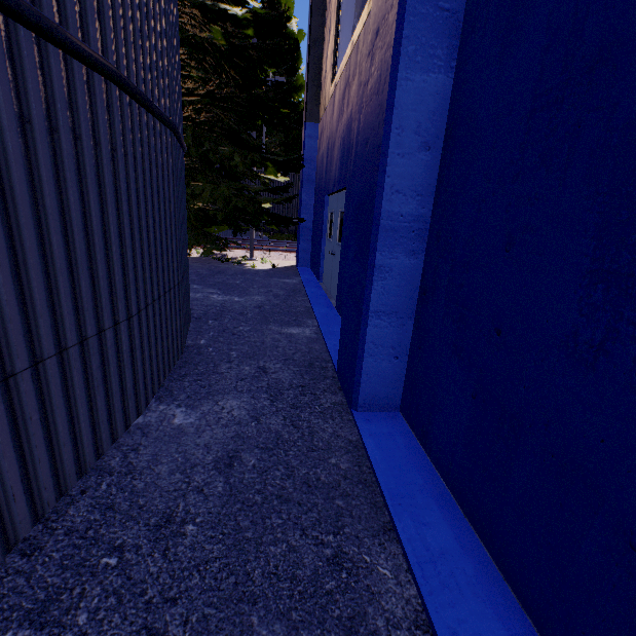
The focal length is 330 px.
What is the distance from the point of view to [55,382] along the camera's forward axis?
2.08 metres

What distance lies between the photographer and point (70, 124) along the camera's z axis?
2.04m

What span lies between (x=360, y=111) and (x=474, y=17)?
356 centimetres

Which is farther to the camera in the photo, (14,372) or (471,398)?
(471,398)

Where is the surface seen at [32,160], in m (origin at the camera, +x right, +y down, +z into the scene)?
(-1.55, -0.85, 1.80)

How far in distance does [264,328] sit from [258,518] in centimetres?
383

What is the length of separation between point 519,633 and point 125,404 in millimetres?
3043

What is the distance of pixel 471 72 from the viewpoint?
2.33 m

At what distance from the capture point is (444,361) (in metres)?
2.55

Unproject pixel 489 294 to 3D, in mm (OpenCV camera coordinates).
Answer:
(1073, -146, 2041)

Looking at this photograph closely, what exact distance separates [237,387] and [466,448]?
8.06 ft

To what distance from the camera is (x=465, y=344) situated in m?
2.27

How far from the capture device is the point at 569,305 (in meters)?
1.48

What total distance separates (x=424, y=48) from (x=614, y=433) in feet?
9.15

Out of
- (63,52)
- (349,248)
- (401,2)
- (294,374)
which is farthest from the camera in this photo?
(294,374)

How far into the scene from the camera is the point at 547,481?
1.57m

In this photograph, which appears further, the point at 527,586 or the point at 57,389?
the point at 57,389

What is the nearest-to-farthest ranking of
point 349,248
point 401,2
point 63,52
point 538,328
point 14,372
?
point 538,328 → point 14,372 → point 63,52 → point 401,2 → point 349,248

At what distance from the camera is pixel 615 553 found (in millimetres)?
1244

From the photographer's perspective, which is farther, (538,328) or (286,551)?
(286,551)

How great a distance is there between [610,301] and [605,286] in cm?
7

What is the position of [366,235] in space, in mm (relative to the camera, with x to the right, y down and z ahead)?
(453, -764, 3061)

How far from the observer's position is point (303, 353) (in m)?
4.81
